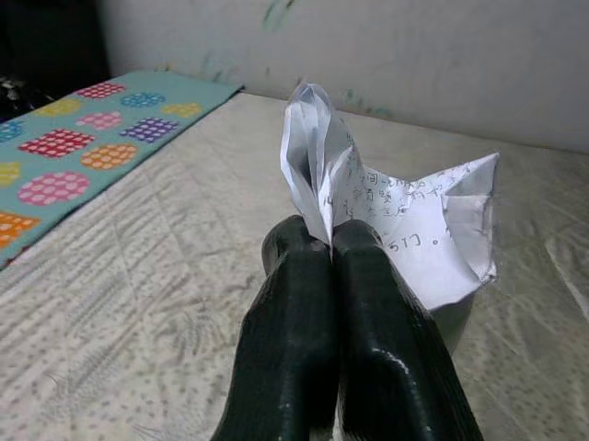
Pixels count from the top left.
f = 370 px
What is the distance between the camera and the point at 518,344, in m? 0.544 m
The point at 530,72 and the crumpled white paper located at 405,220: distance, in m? 1.143 m
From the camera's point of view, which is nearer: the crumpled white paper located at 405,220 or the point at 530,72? the crumpled white paper located at 405,220
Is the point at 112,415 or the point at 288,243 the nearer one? the point at 288,243
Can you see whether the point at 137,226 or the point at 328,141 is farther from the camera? the point at 137,226
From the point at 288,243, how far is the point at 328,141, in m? 0.035 m
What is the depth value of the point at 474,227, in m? 0.123 m
